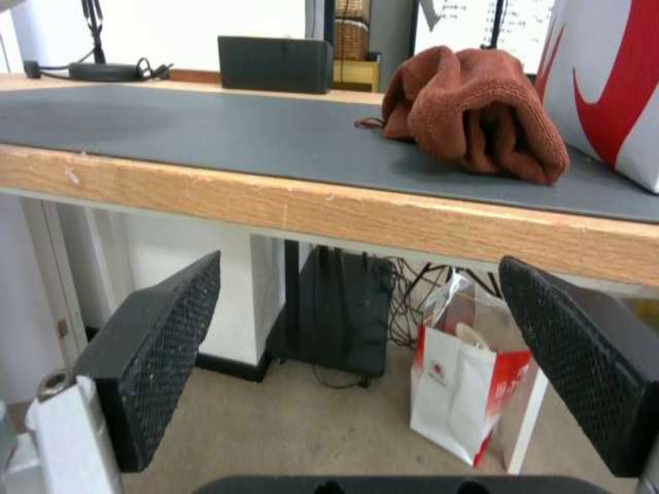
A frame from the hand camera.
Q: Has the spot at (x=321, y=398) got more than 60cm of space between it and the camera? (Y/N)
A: Y.
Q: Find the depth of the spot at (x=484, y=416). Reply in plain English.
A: 87.4cm from the camera.
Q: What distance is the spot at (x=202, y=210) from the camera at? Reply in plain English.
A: Roughly 21.4cm from the viewpoint.
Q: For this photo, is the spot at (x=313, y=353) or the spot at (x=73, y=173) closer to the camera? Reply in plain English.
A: The spot at (x=73, y=173) is closer.
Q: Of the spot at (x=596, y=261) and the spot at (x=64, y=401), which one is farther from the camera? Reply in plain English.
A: The spot at (x=596, y=261) is deeper.
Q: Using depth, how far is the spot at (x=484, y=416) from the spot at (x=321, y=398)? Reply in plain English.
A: roughly 48.3cm
